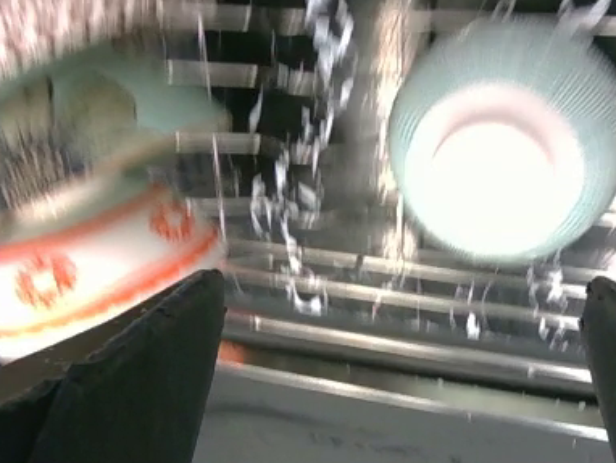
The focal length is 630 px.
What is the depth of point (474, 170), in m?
0.24
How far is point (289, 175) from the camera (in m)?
0.37
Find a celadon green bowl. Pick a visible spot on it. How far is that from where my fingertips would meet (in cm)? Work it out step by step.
Where the fingertips would meet: pixel (397, 292), depth: about 14.9 cm
Celadon green bowl: pixel (511, 126), depth: about 23.8 cm
Forward = object depth - fingertip depth = 23.8 - 14.9 = 8.9 cm
Right of the fingertips: about 4.2 cm
Down from the fingertips: about -5.1 cm
Straight-line distance = sqrt(forward^2 + right^2 + down^2) = sqrt(8.9^2 + 4.2^2 + (-5.1)^2) = 11.1 cm
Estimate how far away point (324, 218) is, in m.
0.38
